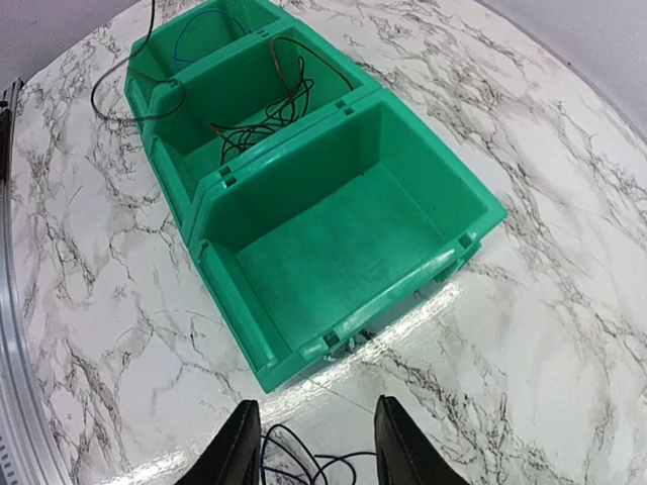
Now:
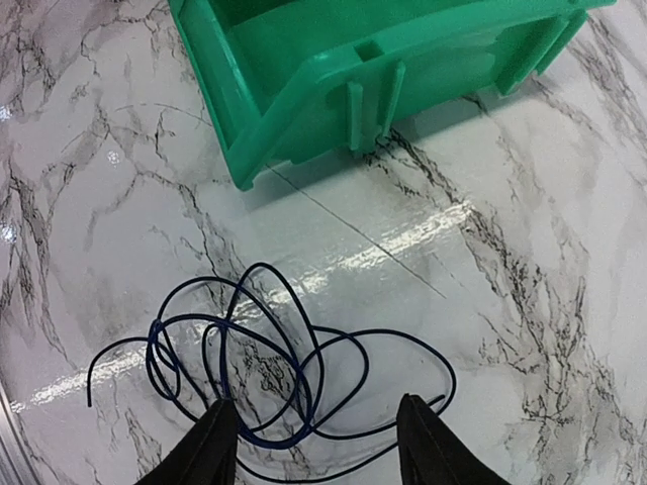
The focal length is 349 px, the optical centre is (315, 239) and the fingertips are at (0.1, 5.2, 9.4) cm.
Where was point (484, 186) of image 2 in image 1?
[421, 349]
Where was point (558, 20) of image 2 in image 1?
[457, 261]
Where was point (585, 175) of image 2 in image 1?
[502, 317]
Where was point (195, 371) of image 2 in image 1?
out of view
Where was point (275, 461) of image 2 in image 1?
out of view
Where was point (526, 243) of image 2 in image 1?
[454, 381]
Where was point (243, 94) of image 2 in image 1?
[263, 343]
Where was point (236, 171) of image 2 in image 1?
[265, 386]
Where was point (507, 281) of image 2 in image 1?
[443, 409]
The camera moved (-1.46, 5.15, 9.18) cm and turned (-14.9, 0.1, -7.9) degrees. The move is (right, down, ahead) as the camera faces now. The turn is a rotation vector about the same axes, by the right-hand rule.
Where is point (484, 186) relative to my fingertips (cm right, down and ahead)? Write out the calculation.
Same point in image 1: (421, 349)
Lens distortion: too large to triangulate
Estimated depth ≈ 15.5 cm
Right of the camera ≈ 8.3 cm
Down from the camera ≈ -2.6 cm
Offset = (right, down, depth) - fingertips = (8.3, -2.6, 15.5) - (0.1, 5.2, 9.4) = (8.2, -7.8, 6.1) cm
Between the fingers? no
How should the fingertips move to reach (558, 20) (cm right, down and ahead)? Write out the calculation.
Same point in image 1: (457, 261)
Lens distortion: too large to triangulate
Estimated depth ≈ 8.8 cm
Right of the camera ≈ 8.9 cm
Down from the camera ≈ -8.0 cm
Offset = (right, down, depth) - fingertips = (8.9, -8.0, 8.8) - (0.1, 5.2, 9.4) = (8.8, -13.2, -0.6) cm
Between the fingers? no
